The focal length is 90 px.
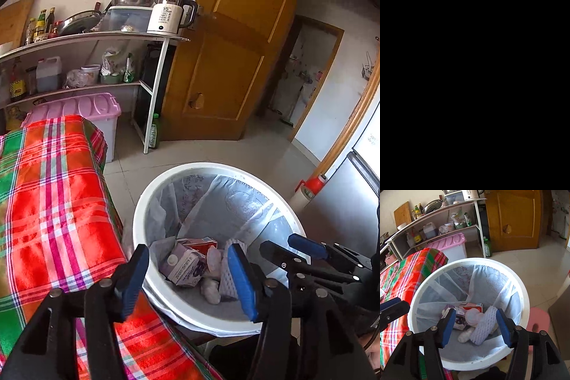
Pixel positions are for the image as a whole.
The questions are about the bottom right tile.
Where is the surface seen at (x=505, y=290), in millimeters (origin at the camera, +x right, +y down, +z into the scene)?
(69, 13, 195)

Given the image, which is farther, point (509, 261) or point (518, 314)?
point (509, 261)

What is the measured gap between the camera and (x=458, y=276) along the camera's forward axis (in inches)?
9.99

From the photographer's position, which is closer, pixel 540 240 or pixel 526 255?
pixel 526 255

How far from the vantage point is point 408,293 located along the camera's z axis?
19.0cm

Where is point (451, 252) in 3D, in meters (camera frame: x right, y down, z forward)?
(-0.234, -0.329, 0.847)

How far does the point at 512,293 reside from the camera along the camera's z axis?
17.4 centimetres

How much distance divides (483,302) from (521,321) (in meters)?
0.173

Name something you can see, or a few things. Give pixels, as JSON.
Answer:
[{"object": "white foam net", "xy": [484, 329]}]

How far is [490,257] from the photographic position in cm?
107.4

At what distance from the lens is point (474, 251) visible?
3.926ft

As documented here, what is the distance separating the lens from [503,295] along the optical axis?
20.3cm

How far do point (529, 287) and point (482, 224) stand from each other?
0.870m

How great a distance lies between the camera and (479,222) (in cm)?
71.2

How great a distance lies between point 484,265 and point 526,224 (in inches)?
44.67

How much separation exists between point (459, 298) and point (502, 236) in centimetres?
100.5

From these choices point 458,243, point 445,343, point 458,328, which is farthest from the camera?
point 458,243

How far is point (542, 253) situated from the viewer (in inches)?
40.37
